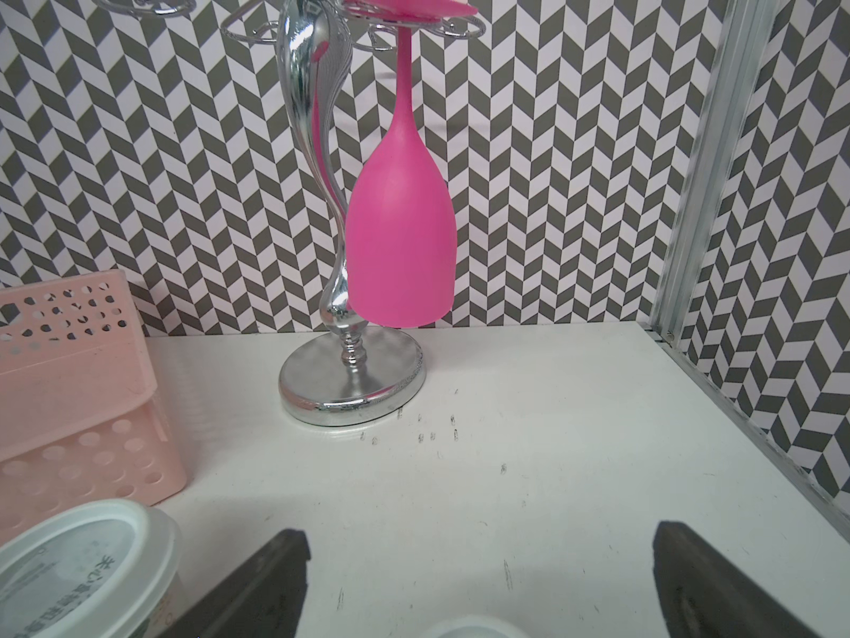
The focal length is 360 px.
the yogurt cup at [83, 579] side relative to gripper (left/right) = left
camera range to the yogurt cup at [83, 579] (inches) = 6
